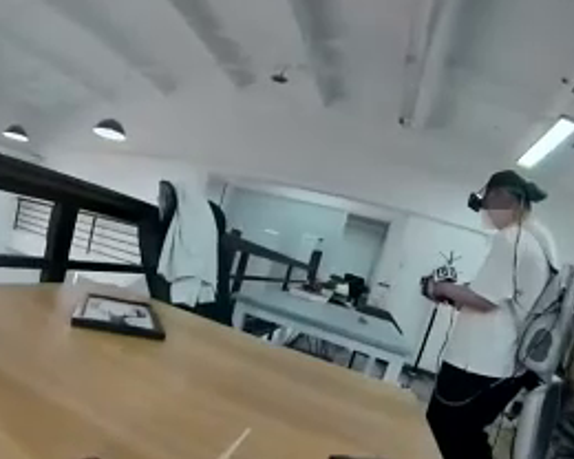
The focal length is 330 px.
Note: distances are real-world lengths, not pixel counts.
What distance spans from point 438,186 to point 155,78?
4683 mm

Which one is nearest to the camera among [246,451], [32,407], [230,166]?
[32,407]

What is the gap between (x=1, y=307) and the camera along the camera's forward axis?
376 mm

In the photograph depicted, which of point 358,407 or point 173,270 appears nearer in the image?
point 358,407

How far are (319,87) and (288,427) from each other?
4830 millimetres

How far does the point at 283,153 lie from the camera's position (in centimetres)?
529.6

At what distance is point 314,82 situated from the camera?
4.560 m

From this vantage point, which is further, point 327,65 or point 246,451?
point 327,65

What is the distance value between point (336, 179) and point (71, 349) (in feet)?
16.305

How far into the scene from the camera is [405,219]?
16.826 ft

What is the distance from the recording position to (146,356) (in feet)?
1.316

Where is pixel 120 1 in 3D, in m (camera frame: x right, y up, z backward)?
(-1.931, 3.014, -3.623)

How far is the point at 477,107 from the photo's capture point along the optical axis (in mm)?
3954

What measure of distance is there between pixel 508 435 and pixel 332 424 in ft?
12.530

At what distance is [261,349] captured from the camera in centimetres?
62.1

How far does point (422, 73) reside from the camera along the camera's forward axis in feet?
11.749

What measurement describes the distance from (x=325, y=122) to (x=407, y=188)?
5.103 feet

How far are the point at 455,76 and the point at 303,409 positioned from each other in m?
4.196

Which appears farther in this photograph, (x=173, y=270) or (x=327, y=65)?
(x=327, y=65)

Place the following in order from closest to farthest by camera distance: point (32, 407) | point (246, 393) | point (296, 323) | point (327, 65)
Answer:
point (32, 407), point (246, 393), point (296, 323), point (327, 65)

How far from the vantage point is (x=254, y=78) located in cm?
518.0

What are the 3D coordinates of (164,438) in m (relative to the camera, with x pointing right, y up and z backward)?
(-0.099, -0.176, -0.231)

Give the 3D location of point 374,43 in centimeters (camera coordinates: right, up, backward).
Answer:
(101.5, 209.7, -368.3)
